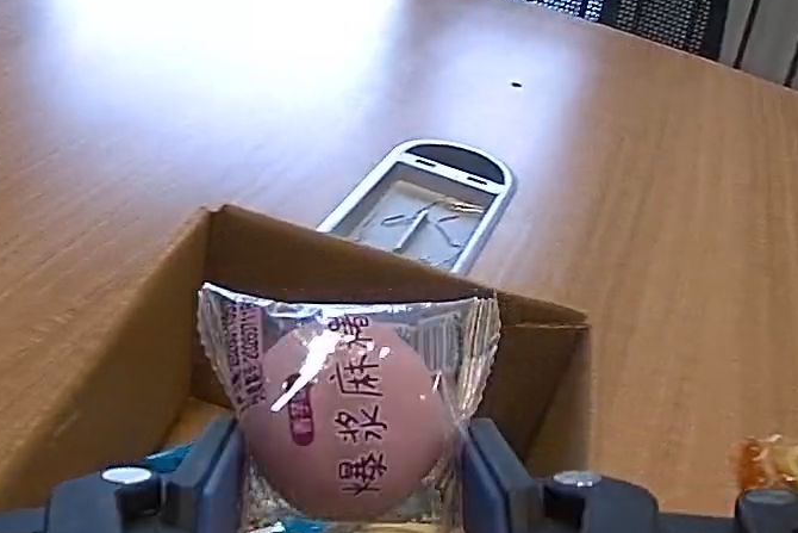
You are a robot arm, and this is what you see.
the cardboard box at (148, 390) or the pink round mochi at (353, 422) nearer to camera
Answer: The pink round mochi, I think.
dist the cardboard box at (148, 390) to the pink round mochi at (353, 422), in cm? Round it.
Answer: roughly 19 centimetres
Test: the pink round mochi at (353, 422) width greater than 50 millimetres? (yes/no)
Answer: No
